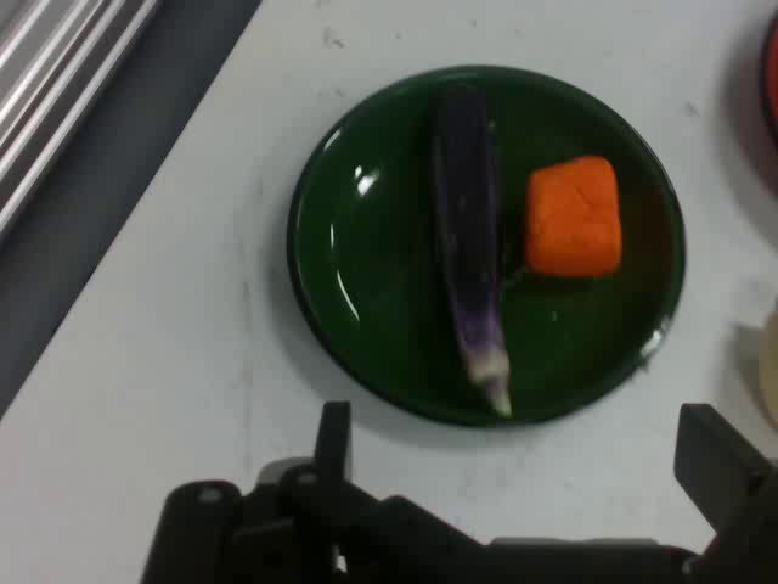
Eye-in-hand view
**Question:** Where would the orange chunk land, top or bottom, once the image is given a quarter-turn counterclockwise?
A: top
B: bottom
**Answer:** A

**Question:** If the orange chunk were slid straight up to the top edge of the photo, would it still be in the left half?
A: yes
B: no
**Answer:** B

